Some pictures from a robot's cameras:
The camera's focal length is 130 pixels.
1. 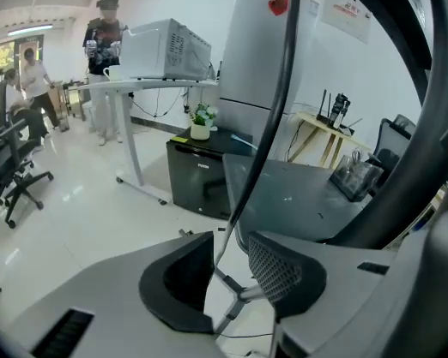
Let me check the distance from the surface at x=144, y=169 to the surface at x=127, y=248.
0.704 metres.
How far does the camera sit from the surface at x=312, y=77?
0.763 metres.
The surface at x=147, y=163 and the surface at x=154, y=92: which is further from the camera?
The surface at x=154, y=92.
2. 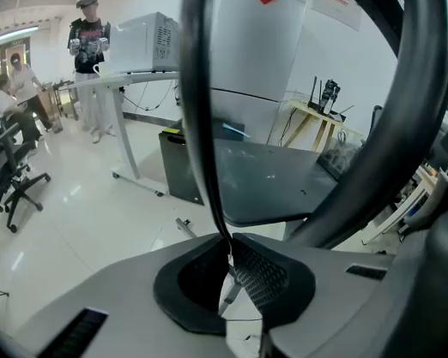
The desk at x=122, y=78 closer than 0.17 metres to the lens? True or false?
False.
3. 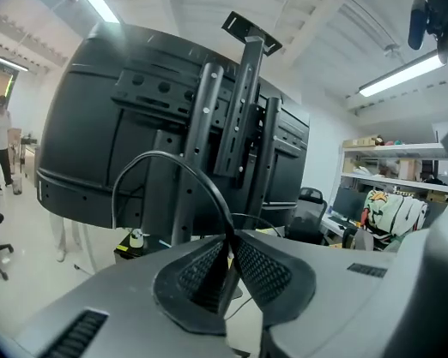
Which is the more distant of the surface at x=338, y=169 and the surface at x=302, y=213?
The surface at x=338, y=169.
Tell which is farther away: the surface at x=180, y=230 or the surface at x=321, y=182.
The surface at x=321, y=182.
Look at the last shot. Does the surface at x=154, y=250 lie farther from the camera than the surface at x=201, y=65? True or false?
True.
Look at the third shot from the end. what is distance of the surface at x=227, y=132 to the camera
0.791 metres.
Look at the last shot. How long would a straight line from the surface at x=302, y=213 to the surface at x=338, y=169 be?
1.219 metres.
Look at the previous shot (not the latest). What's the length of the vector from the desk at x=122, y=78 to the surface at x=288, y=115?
1.227 metres.
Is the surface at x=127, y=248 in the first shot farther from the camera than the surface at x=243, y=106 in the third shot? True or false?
True.
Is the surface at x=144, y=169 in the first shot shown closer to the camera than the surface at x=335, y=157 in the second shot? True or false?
False.
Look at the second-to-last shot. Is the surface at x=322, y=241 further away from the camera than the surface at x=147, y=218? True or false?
False.
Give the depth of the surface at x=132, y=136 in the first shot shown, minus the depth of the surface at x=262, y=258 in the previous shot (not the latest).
0.590 metres.
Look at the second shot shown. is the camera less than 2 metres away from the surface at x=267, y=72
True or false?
True.
